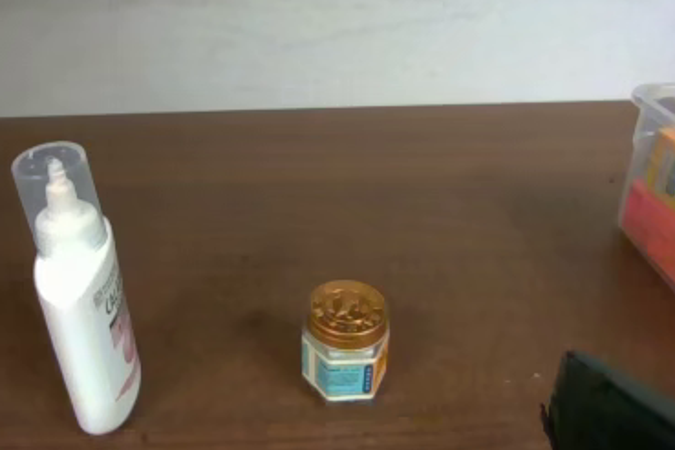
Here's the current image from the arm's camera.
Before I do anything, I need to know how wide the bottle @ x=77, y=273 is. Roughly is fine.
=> That'd be about 3 cm.
